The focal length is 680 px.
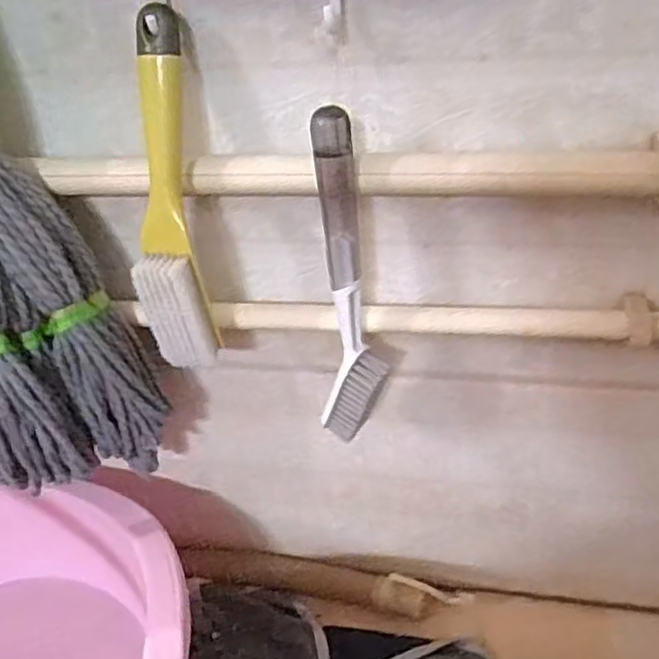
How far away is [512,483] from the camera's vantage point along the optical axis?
62.0 centimetres

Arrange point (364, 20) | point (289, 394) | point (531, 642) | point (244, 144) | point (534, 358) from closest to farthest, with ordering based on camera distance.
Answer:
point (364, 20)
point (244, 144)
point (534, 358)
point (289, 394)
point (531, 642)

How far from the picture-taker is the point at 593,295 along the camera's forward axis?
0.48 meters

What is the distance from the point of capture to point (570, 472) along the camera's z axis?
0.60 m

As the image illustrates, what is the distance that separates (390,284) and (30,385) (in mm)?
264

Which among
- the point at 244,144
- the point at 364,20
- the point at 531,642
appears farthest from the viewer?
the point at 531,642

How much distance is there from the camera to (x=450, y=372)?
0.55m

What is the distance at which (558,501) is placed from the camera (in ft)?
2.07

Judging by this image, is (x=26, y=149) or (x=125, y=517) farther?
(x=125, y=517)

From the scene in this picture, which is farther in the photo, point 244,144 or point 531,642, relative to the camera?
point 531,642

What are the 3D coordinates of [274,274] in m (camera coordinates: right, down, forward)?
(-0.042, -0.042, 0.521)

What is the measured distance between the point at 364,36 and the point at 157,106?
13.1 centimetres

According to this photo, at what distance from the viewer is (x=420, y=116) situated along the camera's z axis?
0.43 metres

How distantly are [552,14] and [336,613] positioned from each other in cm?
59.1

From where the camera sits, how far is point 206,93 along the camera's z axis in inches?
17.48

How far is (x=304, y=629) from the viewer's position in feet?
2.20

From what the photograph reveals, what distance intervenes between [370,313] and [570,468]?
0.813 ft

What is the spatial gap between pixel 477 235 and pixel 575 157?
0.260ft

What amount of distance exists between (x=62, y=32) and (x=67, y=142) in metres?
0.07

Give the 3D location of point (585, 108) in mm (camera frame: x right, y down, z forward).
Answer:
(151, -130, 405)

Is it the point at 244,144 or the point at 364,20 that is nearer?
the point at 364,20

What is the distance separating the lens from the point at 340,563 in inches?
28.58

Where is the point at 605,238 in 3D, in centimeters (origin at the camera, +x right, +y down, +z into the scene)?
(18.5, -6.1, 46.0)
